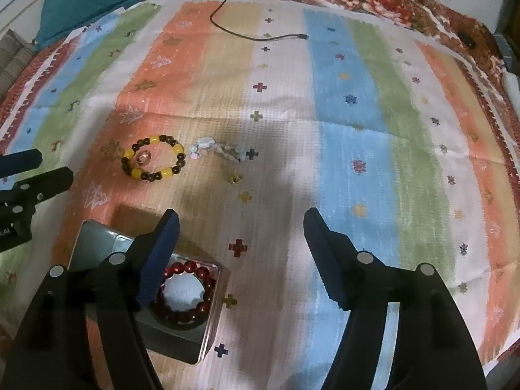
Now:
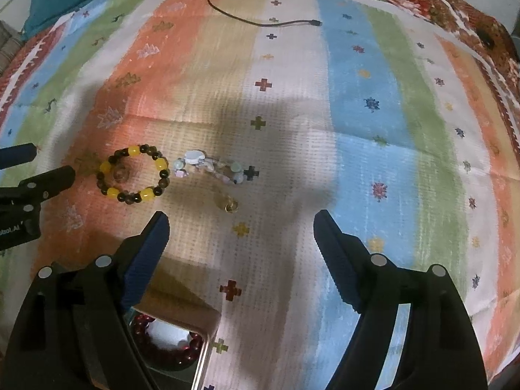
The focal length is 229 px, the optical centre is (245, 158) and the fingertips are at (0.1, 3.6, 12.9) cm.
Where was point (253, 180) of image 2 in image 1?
[254, 159]
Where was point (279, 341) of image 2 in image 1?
[282, 290]
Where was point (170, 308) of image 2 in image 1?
[187, 260]
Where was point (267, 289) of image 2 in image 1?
[268, 244]
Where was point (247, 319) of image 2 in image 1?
[253, 272]
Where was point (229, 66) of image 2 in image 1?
[231, 73]
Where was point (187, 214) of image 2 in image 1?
[200, 187]
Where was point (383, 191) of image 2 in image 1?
[363, 166]
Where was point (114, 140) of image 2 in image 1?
[136, 132]
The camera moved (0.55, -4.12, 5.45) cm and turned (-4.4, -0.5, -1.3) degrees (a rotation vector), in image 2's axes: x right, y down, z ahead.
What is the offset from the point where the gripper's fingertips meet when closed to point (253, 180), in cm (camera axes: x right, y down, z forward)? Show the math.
In image 1: (254, 159)
Lens distortion: small
Corrected for the turn = (254, 159) rotated by (4.4, 0.5, 1.3) degrees = (256, 142)
Disparity in y = 142 − 180 = -38 px
Pixels from centre = 142 − 158 = -16 px
Depth = (focal length × move down − pixels from centre × move ahead) ÷ disparity = (229 × (-4.12) − (-16) × 5.45) ÷ (-38) = (-943.48 − (-87.2)) ÷ (-38) = -856.28 ÷ (-38) = 22.5 cm
Right of the camera = (x − centre x) × depth ÷ focal length = (253 − 245) × 22.5 ÷ 229 = 0.8 cm
Down from the camera = (y − centre y) × depth ÷ focal length = (180 − 158) × 22.5 ÷ 229 = 2.2 cm
From the fingertips = (right, down, depth) − fingertips = (0.8, 2.2, 22.5) − (0.1, 3.6, 12.9) = (0.7, -1.4, 9.6) cm
Between the fingers? no
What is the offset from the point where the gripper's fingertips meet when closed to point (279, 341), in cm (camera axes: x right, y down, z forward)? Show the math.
In image 1: (282, 290)
Lens distortion: too large to triangulate
Depth ≈ 14.9 cm
Right of the camera ≈ 3.0 cm
Down from the camera ≈ 15.9 cm
From the fingertips = (right, down, depth) − fingertips = (3.0, 15.9, 14.9) − (0.1, 3.6, 12.9) = (2.9, 12.3, 2.0) cm
Between the fingers? no
